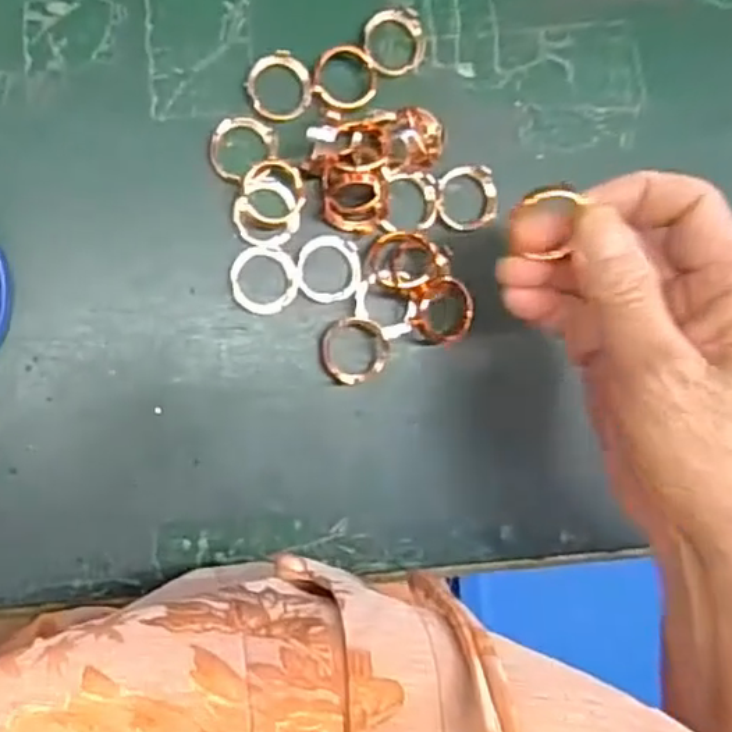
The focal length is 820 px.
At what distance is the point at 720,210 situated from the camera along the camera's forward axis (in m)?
0.311

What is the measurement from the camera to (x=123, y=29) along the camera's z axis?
33.2cm

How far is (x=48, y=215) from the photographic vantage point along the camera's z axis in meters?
0.322

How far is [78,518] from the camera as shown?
0.321m

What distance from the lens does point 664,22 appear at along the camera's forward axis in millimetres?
405

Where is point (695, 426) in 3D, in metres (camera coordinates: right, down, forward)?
(0.101, 0.019, 0.285)

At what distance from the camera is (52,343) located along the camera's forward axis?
0.320 meters

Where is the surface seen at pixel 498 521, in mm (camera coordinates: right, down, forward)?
(56, 69, 380)

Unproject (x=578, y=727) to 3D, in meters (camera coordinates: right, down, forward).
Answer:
(0.054, 0.095, 0.229)

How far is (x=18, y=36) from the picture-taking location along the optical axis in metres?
0.319

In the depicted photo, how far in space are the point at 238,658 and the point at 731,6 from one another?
14.55 inches

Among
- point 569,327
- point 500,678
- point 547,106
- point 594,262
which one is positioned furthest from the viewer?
point 547,106

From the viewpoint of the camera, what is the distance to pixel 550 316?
33.0 centimetres

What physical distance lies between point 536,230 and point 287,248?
9.8 centimetres

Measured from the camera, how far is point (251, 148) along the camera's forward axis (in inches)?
13.71

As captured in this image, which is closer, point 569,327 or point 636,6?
point 569,327

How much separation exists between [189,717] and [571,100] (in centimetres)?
30.8

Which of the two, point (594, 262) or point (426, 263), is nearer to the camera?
point (594, 262)

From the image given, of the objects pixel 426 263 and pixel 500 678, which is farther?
pixel 426 263

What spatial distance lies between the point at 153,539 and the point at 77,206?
14.1 cm

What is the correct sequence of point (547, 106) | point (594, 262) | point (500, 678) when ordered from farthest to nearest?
1. point (547, 106)
2. point (594, 262)
3. point (500, 678)

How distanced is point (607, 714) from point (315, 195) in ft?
0.715
